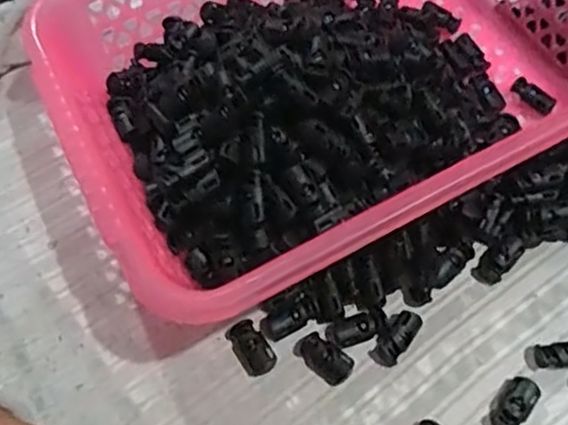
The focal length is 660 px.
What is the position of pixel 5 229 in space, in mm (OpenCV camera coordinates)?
(-156, 9, 372)

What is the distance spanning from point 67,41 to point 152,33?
0.051 m

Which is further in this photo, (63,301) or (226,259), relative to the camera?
(63,301)

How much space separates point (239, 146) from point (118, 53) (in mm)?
135

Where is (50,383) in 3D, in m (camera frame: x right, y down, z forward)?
(-0.116, 0.084, 0.336)

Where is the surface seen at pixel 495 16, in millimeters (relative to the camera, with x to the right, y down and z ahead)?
(138, -128, 421)

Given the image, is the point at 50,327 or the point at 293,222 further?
the point at 50,327

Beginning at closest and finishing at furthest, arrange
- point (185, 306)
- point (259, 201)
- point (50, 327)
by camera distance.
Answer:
point (185, 306) < point (259, 201) < point (50, 327)

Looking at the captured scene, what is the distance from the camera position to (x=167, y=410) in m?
0.326

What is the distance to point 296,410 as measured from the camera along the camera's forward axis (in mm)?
323

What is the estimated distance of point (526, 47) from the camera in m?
0.407

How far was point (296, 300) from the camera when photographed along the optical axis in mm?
337

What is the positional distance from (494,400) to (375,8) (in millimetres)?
245

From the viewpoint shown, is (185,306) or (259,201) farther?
(259,201)

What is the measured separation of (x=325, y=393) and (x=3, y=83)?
0.926ft

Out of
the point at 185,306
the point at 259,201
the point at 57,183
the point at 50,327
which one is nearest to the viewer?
the point at 185,306

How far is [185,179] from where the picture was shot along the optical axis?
0.307 m

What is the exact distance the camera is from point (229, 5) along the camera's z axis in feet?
1.282

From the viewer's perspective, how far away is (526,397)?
0.312m

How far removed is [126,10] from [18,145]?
106mm

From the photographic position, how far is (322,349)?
325 millimetres

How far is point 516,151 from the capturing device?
0.963ft

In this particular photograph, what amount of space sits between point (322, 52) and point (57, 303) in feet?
0.622
